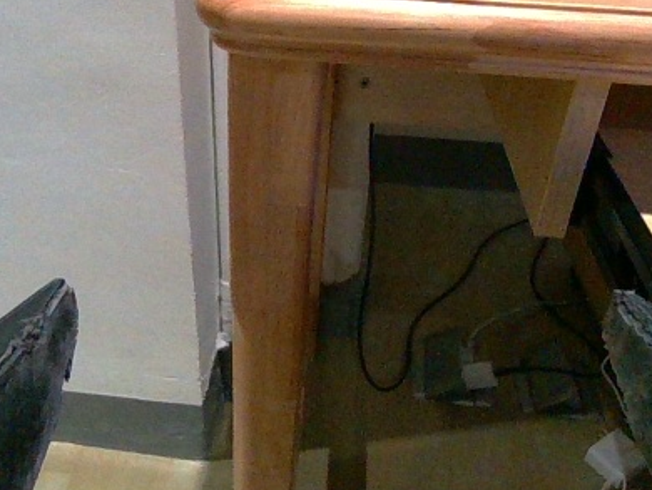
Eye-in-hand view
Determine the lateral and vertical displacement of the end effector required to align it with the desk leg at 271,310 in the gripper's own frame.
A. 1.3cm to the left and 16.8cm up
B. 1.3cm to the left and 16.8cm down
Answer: B
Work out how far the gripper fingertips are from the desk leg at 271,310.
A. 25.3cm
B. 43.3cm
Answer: A
